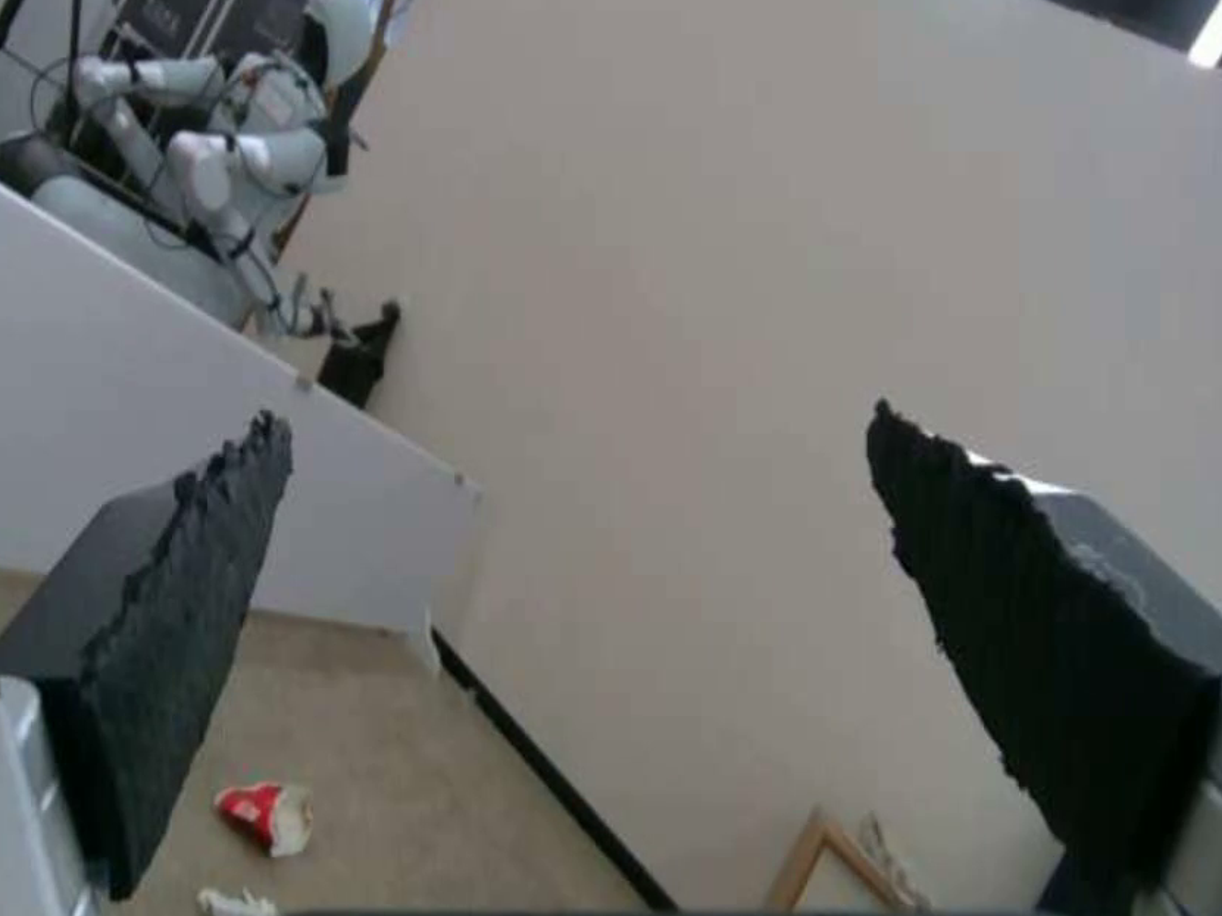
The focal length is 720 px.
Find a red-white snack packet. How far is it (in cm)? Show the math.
Location: (272, 810)
Endpoints: (225, 819), (312, 819)
Span in the image = 312 - 225 = 87 px
True span ≈ 12.6 cm
Distance = focal length · true span / span in the image = 720 · 12.6 / 87 = 104.3 cm
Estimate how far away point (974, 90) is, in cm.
189.2
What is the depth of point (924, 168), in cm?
192.0
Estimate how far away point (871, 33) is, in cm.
202.1
